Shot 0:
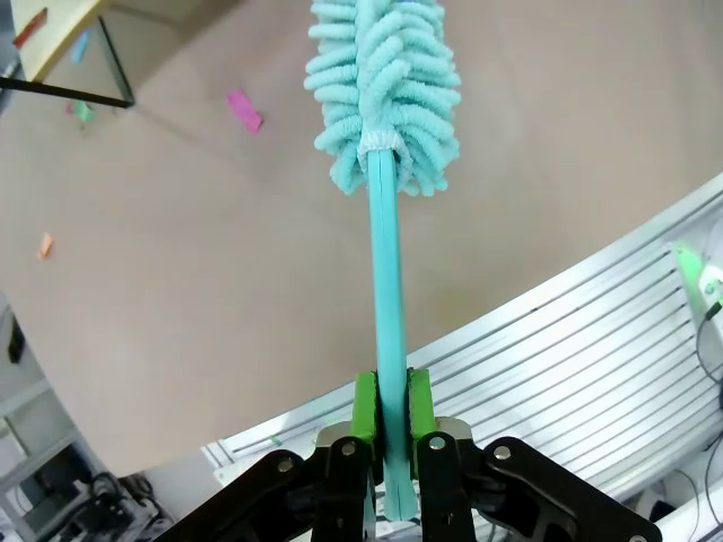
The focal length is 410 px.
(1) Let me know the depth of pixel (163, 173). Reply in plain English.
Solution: It's 0.403 m away.
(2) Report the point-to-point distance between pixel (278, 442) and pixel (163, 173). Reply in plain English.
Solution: Best guess: 0.443 m.
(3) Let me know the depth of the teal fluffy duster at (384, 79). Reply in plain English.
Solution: I'd estimate 0.126 m.
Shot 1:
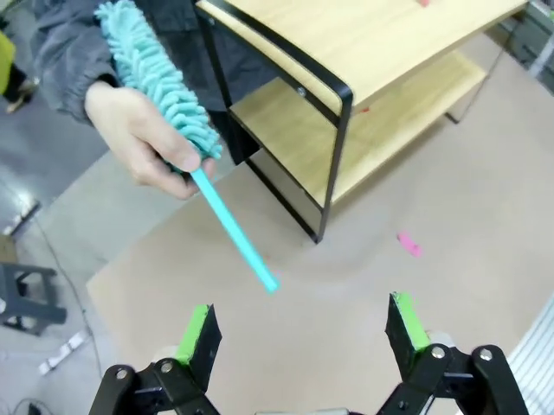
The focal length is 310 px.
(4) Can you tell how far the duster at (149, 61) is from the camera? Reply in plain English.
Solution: 0.257 m or so.
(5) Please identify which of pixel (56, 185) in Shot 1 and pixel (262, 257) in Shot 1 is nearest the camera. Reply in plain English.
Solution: pixel (262, 257) in Shot 1
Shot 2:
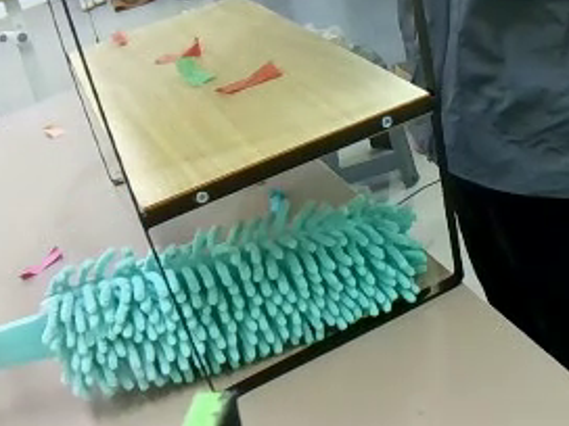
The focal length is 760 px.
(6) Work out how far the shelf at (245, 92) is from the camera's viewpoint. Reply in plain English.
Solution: Roughly 0.555 m from the viewpoint.
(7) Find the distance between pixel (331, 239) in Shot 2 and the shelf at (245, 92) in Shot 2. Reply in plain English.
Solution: The distance is about 0.127 m.
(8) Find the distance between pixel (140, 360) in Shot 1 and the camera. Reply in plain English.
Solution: 0.466 m from the camera.
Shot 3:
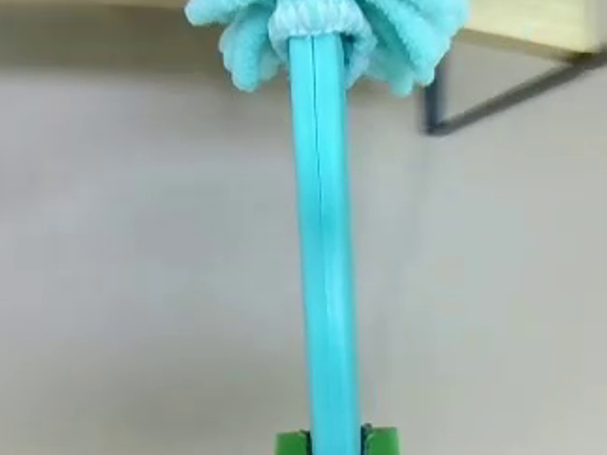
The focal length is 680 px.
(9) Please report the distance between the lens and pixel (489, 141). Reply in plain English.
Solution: Depth: 0.371 m.
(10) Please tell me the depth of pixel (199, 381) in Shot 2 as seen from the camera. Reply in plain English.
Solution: It's roughly 0.545 m from the lens.
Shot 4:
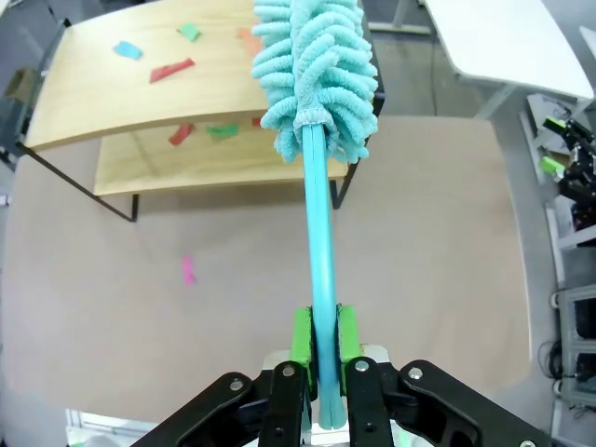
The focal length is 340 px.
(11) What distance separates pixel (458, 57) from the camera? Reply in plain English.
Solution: It's about 0.741 m away.
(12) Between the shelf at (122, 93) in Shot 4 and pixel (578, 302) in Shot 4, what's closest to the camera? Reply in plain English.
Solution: It's the shelf at (122, 93) in Shot 4.
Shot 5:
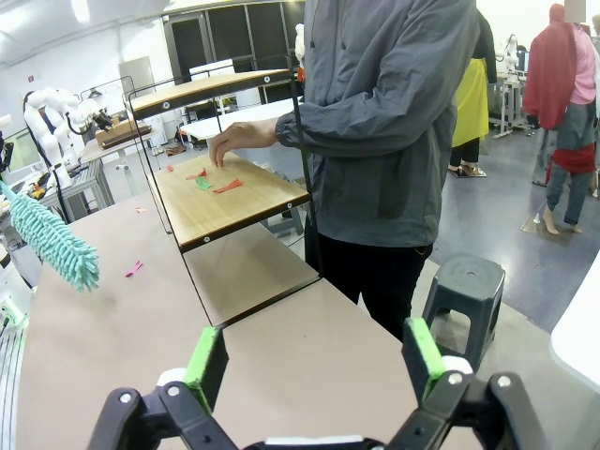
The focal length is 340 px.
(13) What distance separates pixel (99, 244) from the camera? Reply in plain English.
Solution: 0.823 m or so.
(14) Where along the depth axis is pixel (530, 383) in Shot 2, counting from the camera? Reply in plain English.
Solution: Estimated at 0.464 m.
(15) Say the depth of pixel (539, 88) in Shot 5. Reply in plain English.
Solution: Roughly 1.458 m.
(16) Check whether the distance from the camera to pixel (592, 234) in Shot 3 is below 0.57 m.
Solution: yes
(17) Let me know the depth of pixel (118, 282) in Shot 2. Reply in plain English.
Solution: It's roughly 0.516 m from the lens.
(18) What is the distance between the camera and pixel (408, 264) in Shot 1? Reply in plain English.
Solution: Pixel (408, 264) in Shot 1 sits about 0.493 m away.
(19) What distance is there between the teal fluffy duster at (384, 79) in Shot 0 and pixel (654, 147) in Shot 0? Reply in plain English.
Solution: Approximately 0.359 m.
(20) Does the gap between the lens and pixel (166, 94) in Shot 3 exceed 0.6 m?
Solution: no
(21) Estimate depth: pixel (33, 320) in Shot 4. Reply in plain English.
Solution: It's 0.558 m away.
